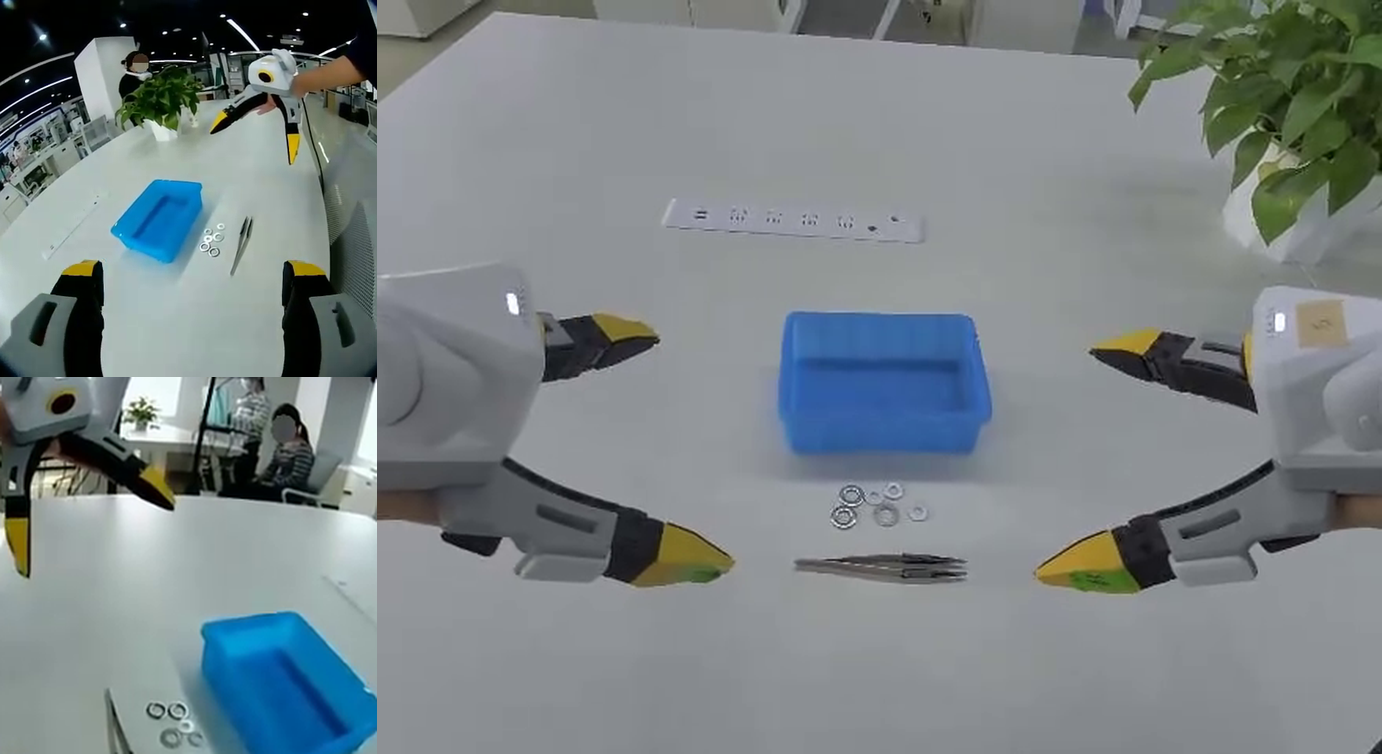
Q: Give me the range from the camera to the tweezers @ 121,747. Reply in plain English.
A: The distance between the camera and the tweezers @ 121,747 comes out to 23.2 centimetres.
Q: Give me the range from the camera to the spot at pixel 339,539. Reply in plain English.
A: The distance between the camera and the spot at pixel 339,539 comes out to 79.5 centimetres.
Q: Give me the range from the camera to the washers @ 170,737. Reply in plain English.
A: The distance between the camera and the washers @ 170,737 comes out to 24.7 centimetres.
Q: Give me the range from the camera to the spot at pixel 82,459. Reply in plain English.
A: The distance between the camera and the spot at pixel 82,459 comes out to 30.8 centimetres.
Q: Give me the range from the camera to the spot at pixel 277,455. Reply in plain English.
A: The distance between the camera and the spot at pixel 277,455 comes out to 231.9 centimetres.
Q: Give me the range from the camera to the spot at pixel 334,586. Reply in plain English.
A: The distance between the camera and the spot at pixel 334,586 comes out to 54.7 centimetres.
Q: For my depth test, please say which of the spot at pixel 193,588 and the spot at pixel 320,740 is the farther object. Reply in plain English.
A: Of the two, the spot at pixel 193,588 and the spot at pixel 320,740, the farther is the spot at pixel 193,588.
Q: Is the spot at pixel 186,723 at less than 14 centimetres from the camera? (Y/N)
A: N
